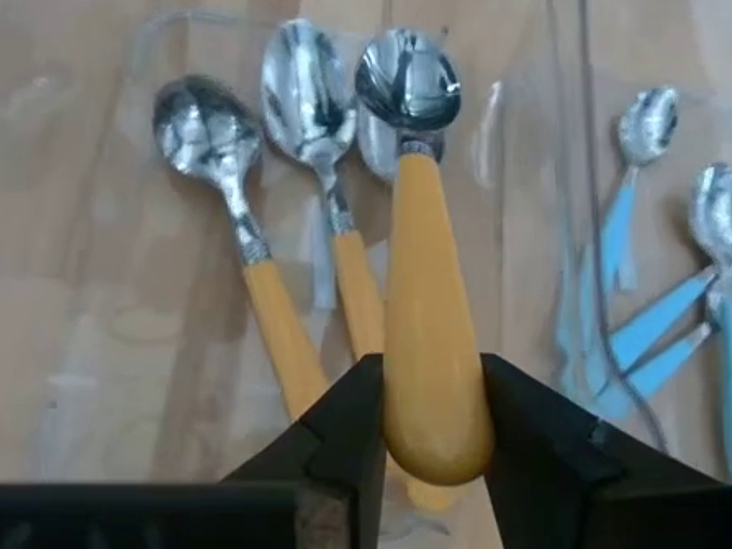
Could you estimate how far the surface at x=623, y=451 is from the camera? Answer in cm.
About 6.4 cm.
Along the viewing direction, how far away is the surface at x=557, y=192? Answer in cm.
I'd estimate 25.1 cm.
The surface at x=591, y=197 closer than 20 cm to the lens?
no
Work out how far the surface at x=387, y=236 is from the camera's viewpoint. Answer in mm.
Approximately 226 mm.
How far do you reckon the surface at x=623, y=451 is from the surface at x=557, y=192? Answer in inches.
Approximately 8.1 in.
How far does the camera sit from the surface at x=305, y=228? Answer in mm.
Somewhere near 223 mm.
